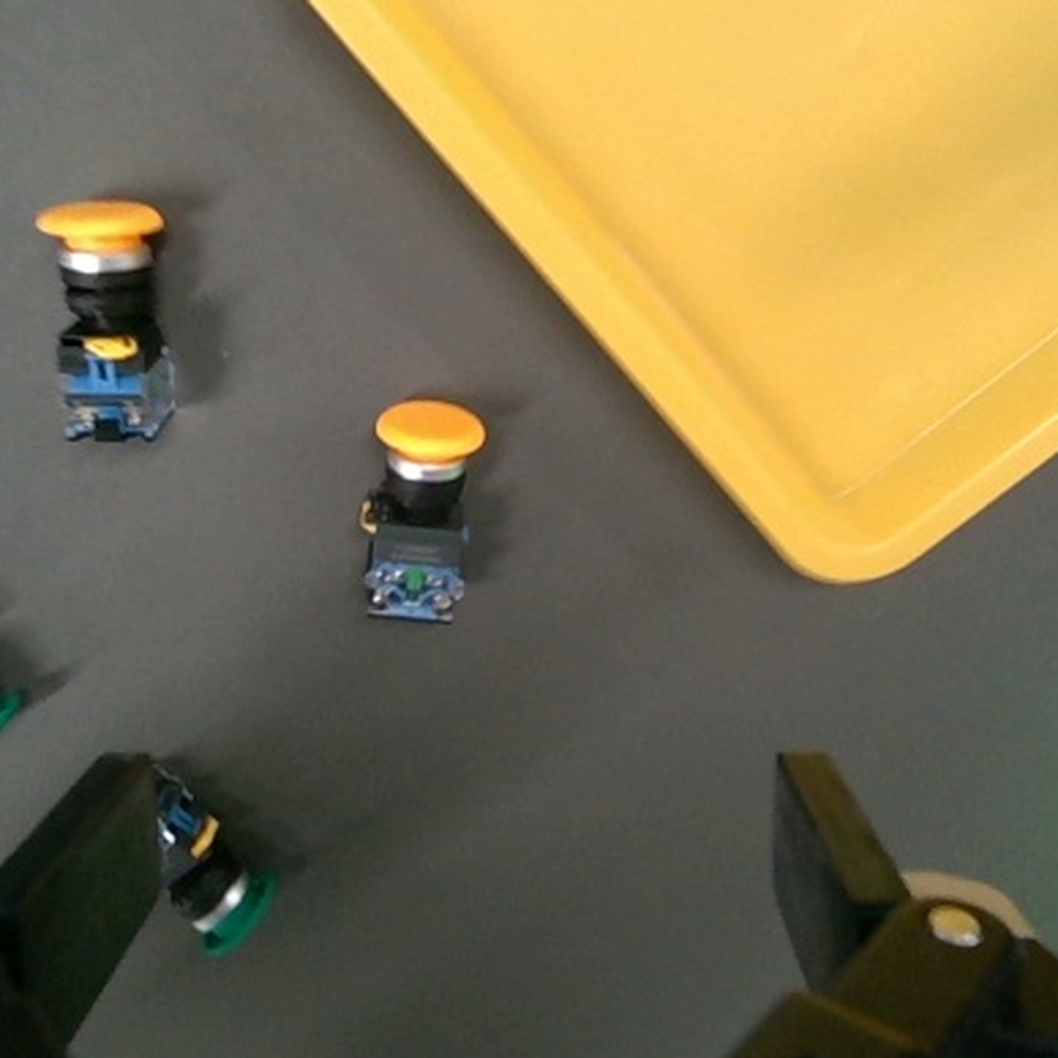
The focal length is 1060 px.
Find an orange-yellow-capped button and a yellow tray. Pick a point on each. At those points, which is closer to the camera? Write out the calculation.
Orange-yellow-capped button: at (91, 224), depth ≈ 34.0 cm
Yellow tray: at (903, 99), depth ≈ 37.5 cm
Depths: 34.0 < 37.5
Closer to the camera: orange-yellow-capped button
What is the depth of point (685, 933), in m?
0.503
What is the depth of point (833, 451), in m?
0.420
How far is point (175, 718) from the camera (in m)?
0.442
